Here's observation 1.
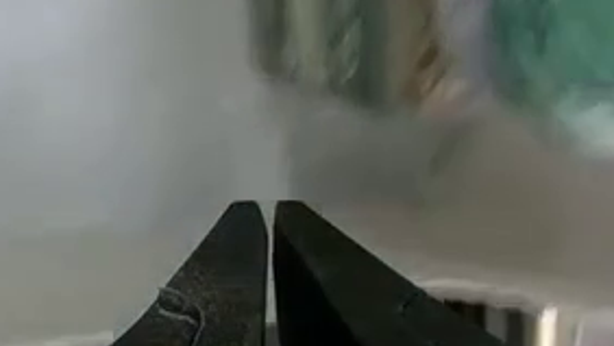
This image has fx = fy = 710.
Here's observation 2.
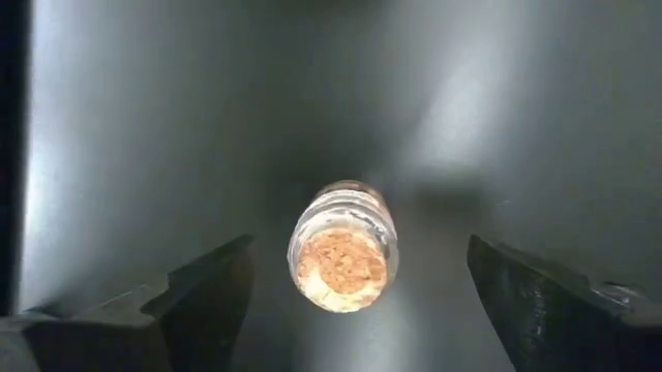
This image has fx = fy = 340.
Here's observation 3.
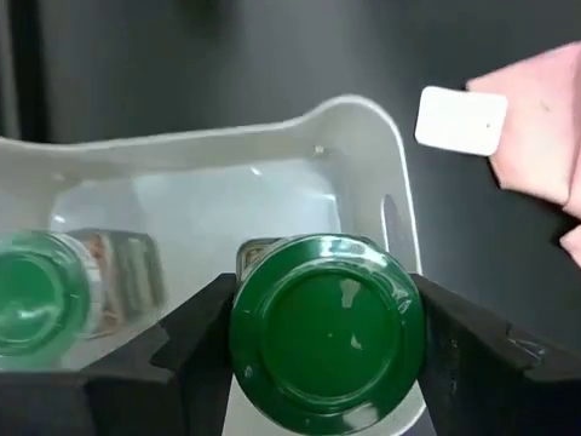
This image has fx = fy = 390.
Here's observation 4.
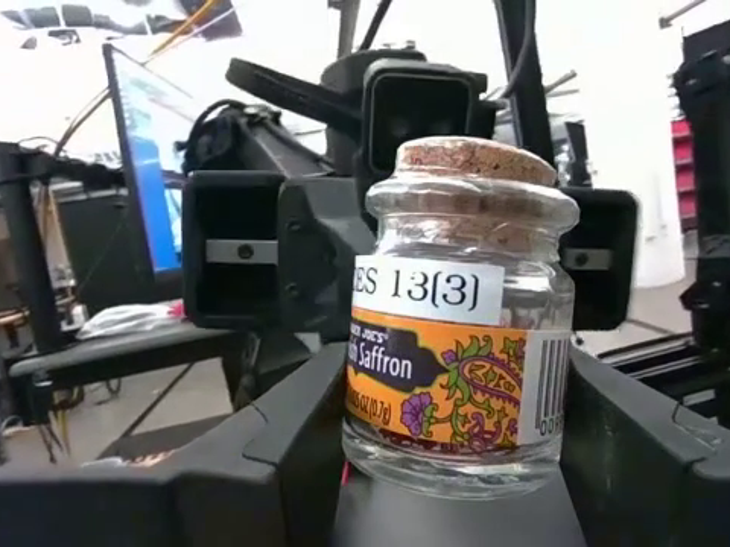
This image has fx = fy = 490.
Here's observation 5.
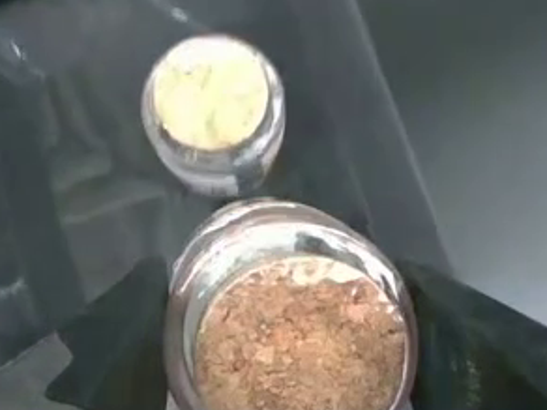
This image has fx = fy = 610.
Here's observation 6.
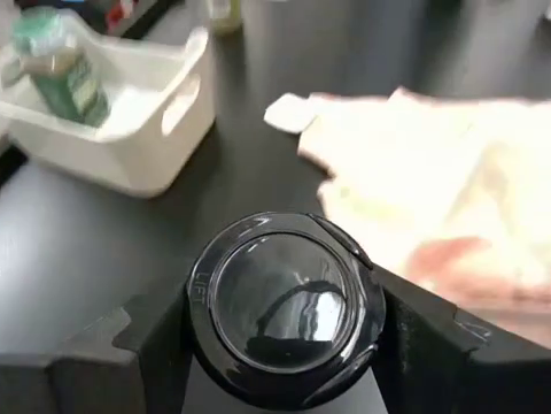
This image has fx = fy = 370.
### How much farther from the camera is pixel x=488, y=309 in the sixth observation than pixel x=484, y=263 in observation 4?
0.135 m

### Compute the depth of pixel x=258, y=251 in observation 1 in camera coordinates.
~0.086 m

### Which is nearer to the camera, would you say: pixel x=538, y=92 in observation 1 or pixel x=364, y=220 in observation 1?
pixel x=538, y=92 in observation 1

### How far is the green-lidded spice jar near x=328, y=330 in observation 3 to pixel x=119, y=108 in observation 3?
~0.212 m

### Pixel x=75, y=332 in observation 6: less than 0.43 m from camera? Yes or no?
yes

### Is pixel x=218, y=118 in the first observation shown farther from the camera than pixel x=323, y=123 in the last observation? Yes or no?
no

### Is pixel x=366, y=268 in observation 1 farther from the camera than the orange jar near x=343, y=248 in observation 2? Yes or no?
no

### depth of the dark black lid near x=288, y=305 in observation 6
~0.080 m

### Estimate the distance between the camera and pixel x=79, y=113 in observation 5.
~0.220 m

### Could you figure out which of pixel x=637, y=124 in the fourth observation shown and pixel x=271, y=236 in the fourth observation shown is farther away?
pixel x=637, y=124 in the fourth observation shown

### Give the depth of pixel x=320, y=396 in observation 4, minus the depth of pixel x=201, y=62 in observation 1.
-0.099 m

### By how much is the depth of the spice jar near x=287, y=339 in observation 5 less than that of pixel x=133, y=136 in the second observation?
0.085 m

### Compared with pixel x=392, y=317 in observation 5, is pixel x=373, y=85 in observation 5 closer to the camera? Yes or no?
no

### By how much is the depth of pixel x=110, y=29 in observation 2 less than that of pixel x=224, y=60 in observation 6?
0.275 m

